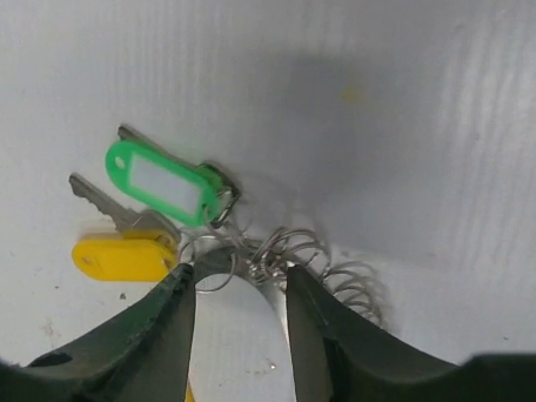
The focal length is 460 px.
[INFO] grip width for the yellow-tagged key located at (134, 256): 2.0 cm
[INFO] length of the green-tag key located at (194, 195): 5.2 cm
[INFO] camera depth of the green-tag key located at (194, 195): 17.1 cm
